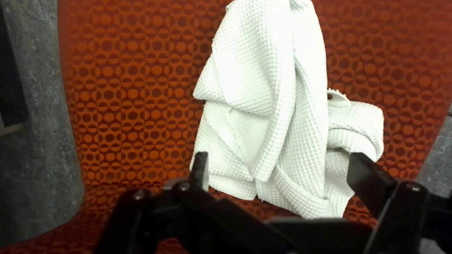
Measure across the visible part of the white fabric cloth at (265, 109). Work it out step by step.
Actual span ≈ 20.9 cm
Edge pixels: (204, 109), (379, 109)
Span in pixels = 379 − 204 = 175 px
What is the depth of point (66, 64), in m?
0.325
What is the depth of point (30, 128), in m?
0.971
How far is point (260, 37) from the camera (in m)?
0.267
